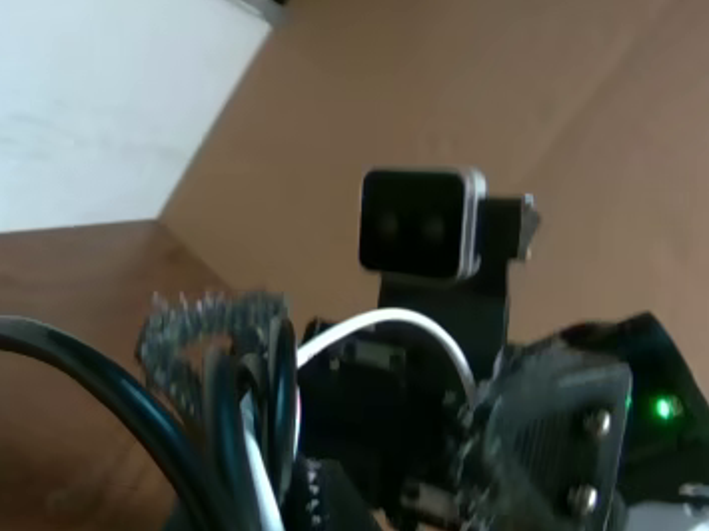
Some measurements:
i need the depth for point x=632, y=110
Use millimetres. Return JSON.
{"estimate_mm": 832}

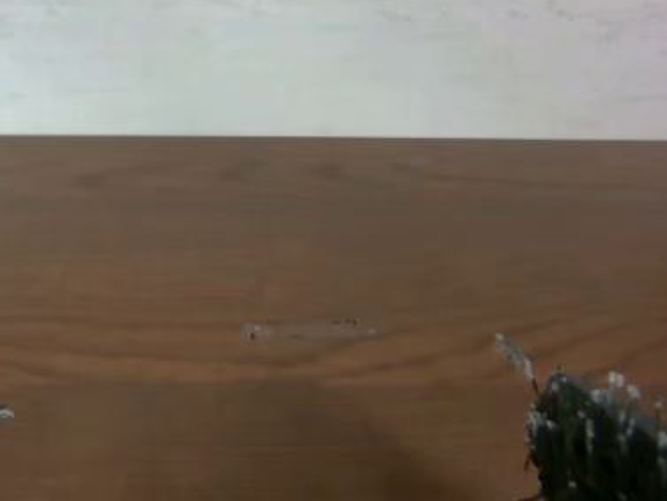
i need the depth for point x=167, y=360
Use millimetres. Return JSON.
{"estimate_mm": 329}

